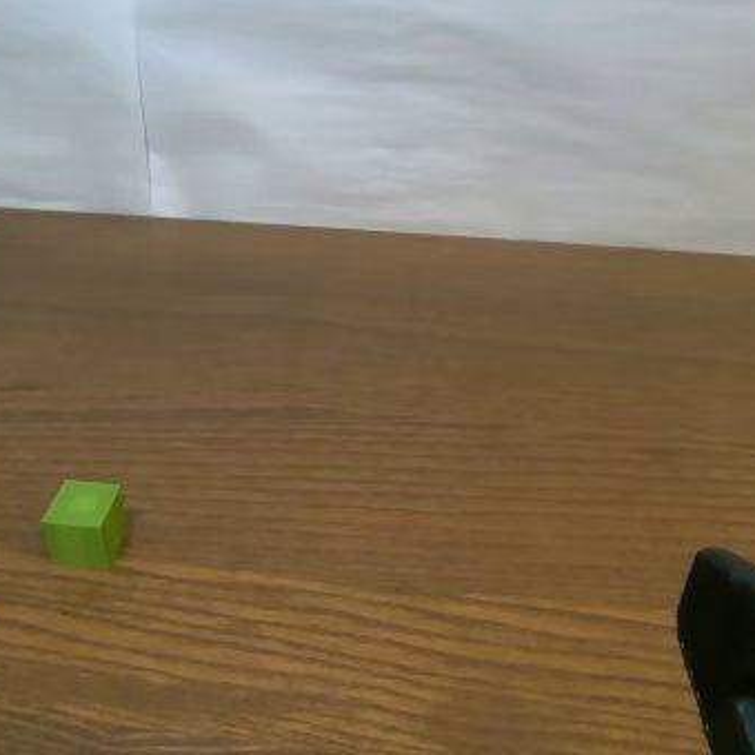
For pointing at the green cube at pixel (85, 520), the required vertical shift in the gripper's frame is down.
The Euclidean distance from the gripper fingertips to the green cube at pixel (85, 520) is 23.4cm.
